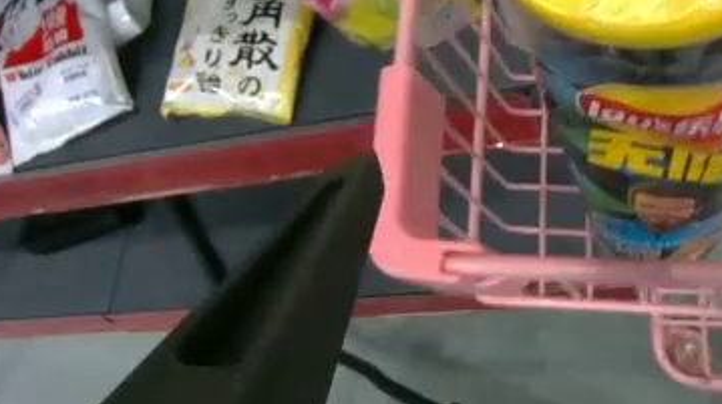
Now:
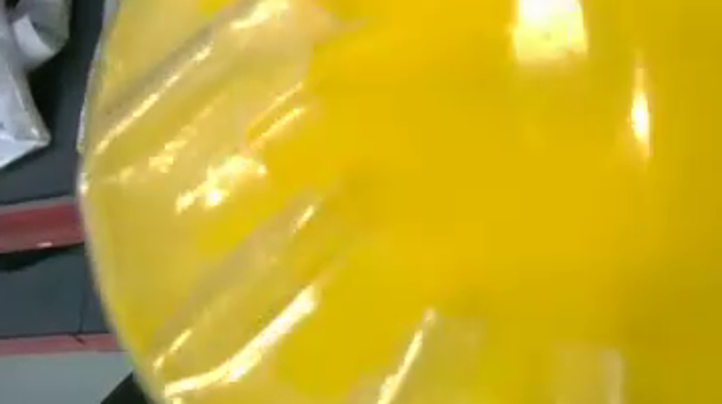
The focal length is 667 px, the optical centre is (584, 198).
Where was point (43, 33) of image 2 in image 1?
[132, 14]
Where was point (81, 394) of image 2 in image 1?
[103, 376]
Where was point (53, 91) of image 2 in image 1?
[135, 66]
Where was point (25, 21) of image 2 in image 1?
[119, 3]
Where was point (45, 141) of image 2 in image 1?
[130, 106]
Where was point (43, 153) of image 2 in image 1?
[126, 118]
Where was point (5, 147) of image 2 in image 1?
[94, 111]
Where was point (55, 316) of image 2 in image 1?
[86, 297]
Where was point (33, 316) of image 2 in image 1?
[64, 297]
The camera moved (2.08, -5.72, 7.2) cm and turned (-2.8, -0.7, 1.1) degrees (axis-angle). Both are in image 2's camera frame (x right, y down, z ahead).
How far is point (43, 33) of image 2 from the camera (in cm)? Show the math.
Match in image 1: (132, 14)
Lens distortion: small
With the camera's turn undone = (132, 14) rotated by (2.8, 0.7, -1.1) degrees = (134, -11)
Disparity in x = 134 - 43 = 91 px
Pixels from centre = 134 - 584 = -450 px
Depth = (focal length * move right - pixels from centre * move ahead) / disparity = (667 * 2.08 - (-450) * 7.2) / 91 = (1387.36 - (-3240)) / 91 = 4627.36 / 91 = 50.9 cm
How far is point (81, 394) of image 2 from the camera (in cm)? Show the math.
Match in image 1: (103, 376)
Lens distortion: small
With the camera's turn undone = (103, 376) rotated by (2.8, 0.7, -1.1) degrees = (124, 349)
Disparity in y = 349 - 394 = -45 px
Pixels from centre = 349 - 198 = 151 px
Depth = (focal length * move down - pixels from centre * move ahead) / disparity = (667 * (-5.72) - 151 * 7.2) / (-45) = (-3815.24 - 1087.2) / (-45) = -4902.44 / (-45) = 108.9 cm
